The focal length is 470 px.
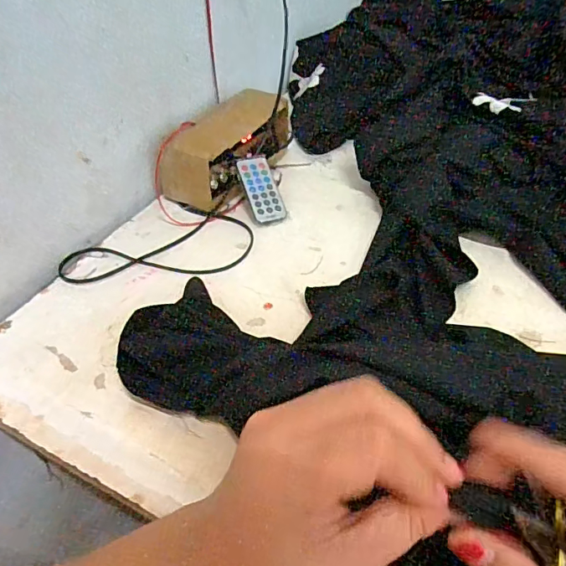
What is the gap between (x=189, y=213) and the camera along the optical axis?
0.576 meters

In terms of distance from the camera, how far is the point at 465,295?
0.474 m

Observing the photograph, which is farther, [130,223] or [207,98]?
[207,98]

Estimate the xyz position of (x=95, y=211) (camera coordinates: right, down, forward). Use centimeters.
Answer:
(-20.3, -7.8, 51.2)

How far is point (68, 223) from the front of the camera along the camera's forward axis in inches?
19.21

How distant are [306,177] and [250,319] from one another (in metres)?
0.248

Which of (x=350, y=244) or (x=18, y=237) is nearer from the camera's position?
(x=18, y=237)

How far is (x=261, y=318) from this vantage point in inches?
17.90

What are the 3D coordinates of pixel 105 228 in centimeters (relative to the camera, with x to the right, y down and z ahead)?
(-19.9, -6.0, 52.9)

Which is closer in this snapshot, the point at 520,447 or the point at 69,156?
the point at 520,447

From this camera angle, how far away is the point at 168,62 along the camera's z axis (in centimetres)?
53.9

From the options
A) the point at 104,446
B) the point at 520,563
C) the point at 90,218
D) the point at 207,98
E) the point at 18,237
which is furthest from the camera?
the point at 207,98

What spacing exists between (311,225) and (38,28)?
31.8 cm

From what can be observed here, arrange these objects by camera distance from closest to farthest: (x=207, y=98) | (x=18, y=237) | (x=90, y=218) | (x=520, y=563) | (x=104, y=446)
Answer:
(x=520, y=563), (x=104, y=446), (x=18, y=237), (x=90, y=218), (x=207, y=98)

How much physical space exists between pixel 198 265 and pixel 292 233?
114 millimetres

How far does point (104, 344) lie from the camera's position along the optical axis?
1.406ft

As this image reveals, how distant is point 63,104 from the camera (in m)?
0.444

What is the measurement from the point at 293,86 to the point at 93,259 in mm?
477

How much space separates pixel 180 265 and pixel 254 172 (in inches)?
5.89

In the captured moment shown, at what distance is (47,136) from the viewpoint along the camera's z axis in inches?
17.33

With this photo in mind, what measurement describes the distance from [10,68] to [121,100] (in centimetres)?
12.0

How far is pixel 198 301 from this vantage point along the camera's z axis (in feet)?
1.364

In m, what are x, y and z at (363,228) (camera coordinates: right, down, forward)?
(0.092, -0.063, 0.539)
